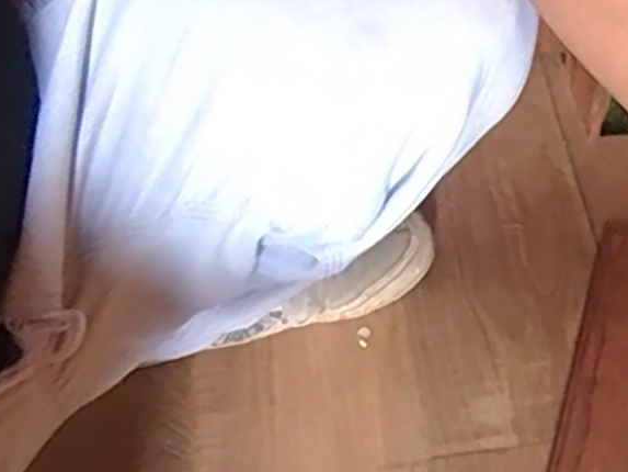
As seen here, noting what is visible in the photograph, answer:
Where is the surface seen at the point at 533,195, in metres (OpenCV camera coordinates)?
(0.201, -0.036, 0.719)

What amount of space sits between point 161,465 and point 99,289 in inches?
10.66

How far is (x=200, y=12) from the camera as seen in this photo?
0.318m

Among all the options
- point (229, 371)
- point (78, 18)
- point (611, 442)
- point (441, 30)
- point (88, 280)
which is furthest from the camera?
point (229, 371)

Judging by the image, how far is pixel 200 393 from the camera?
64.0 cm

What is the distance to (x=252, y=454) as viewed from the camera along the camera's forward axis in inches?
23.69

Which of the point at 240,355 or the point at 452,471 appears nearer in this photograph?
the point at 452,471

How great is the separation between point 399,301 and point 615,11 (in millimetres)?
420

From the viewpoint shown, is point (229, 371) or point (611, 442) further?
point (229, 371)

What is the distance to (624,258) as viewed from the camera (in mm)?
653

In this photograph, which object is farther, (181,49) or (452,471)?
(452,471)

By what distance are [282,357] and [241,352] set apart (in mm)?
34

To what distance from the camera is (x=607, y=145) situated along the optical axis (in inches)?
29.21

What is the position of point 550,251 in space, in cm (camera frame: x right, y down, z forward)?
(20.8, 1.3, 67.9)

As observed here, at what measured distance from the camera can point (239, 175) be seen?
0.332 metres

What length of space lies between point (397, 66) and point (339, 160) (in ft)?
0.140

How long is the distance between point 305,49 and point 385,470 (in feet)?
1.214

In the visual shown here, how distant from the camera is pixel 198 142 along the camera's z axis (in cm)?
33.1

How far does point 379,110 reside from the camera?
0.998 ft

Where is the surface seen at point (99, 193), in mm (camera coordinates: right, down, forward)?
(-88, -15, 352)

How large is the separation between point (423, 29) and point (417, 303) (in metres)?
0.396

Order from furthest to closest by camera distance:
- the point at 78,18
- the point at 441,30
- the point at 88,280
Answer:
the point at 88,280 → the point at 78,18 → the point at 441,30

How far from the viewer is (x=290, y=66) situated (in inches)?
12.09
